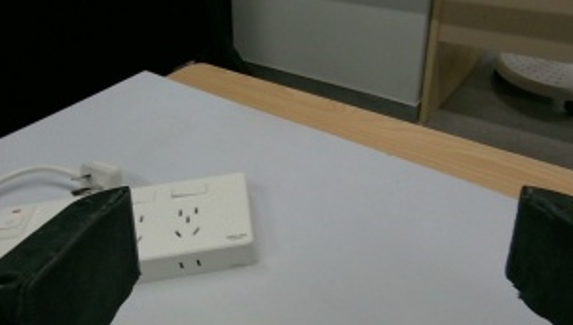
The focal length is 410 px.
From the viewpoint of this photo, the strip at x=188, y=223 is 31.9cm away.
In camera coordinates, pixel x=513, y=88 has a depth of 171.4cm.
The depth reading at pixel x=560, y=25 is 116.8cm.
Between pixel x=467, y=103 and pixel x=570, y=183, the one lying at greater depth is pixel x=467, y=103.
